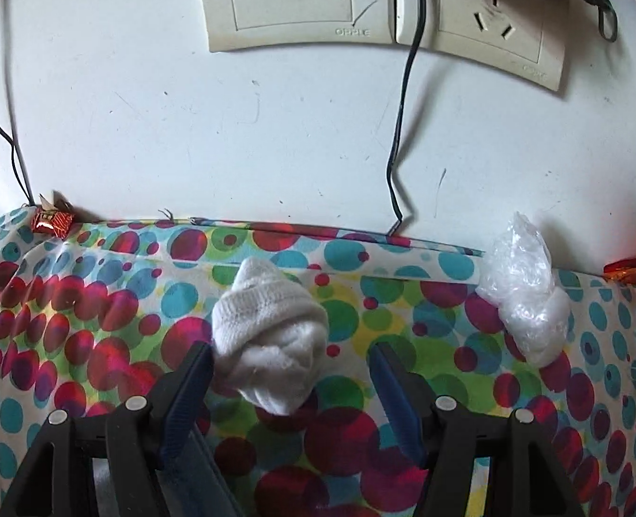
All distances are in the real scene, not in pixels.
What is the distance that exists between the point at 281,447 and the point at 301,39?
17.6 centimetres

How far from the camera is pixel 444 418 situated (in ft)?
0.22

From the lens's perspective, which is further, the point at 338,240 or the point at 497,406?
the point at 338,240

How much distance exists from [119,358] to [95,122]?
160mm

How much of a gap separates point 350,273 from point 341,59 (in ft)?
0.37

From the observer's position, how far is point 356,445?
0.341 feet

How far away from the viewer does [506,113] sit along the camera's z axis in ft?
0.36

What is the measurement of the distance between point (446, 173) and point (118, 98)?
0.20 m

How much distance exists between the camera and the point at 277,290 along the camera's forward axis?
0.12m

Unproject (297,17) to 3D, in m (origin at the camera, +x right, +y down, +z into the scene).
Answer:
(-0.005, -0.102, 0.091)

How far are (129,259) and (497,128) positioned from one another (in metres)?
0.25

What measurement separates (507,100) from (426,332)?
127mm

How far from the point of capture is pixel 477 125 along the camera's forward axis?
120mm

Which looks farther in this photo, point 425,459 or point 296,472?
point 296,472

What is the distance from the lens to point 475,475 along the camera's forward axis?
0.09m

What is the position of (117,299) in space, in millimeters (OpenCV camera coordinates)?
(-130, 26, 154)

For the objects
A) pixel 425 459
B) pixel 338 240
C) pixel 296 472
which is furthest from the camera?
pixel 338 240

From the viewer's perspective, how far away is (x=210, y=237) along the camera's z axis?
7.21 inches

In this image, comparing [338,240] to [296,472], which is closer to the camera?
[296,472]

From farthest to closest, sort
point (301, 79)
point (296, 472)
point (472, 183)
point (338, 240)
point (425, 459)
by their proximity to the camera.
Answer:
1. point (338, 240)
2. point (472, 183)
3. point (301, 79)
4. point (296, 472)
5. point (425, 459)

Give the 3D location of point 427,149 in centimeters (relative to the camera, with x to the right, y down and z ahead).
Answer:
(5.8, -5.7, 13.7)

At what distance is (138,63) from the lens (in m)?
0.11

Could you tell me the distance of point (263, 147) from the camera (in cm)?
15.1
